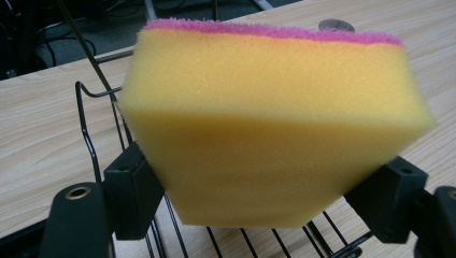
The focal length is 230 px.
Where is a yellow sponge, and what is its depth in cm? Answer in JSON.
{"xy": [268, 129], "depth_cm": 4.6}
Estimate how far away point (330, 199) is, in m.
0.08
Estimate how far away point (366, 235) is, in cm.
12.5
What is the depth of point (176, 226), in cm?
17.4
